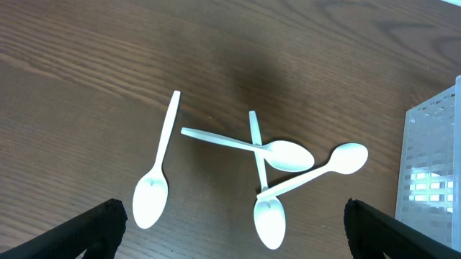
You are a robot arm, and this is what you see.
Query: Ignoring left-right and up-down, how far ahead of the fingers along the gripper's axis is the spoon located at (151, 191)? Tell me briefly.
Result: 13.6cm more.
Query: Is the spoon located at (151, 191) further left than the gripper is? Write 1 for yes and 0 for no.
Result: 1
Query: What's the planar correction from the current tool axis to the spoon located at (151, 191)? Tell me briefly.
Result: Move 9.1cm to the left and 10.7cm down.
